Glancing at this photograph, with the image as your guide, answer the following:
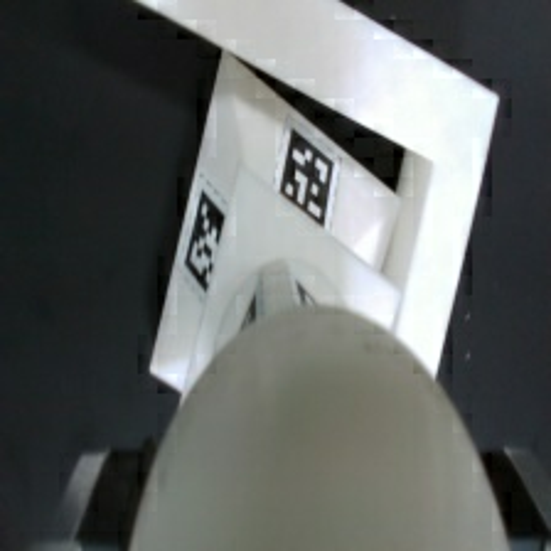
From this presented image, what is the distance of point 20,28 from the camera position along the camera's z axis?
0.161 meters

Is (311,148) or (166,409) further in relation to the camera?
(166,409)

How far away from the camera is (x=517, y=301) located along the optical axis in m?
0.193

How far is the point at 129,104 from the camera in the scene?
0.550ft

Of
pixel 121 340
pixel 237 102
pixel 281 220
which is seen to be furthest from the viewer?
pixel 121 340

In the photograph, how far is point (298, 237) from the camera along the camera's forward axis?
11.6cm

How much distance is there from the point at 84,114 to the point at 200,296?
6.7 centimetres

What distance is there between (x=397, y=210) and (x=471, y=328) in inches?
2.36

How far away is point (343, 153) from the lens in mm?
161

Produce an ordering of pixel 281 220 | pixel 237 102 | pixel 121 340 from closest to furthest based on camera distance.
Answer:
pixel 281 220, pixel 237 102, pixel 121 340

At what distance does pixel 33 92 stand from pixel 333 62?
4.97 inches

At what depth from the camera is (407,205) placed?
16.4cm

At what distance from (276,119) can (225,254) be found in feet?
0.180

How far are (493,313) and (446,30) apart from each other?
3.20 inches

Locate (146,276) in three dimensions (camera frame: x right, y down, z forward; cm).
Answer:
(-6.1, 0.1, 18.0)

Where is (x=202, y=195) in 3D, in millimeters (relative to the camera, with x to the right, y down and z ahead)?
(-32, -18, 162)

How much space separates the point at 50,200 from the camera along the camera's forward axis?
17.2 centimetres

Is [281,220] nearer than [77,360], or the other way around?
[281,220]

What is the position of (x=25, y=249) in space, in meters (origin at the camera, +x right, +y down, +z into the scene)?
(-0.114, -0.005, 0.175)

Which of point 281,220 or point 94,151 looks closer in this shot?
point 281,220

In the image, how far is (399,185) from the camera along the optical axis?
0.567 feet

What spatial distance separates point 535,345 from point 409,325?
0.086 metres

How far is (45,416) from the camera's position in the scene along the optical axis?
18.7cm
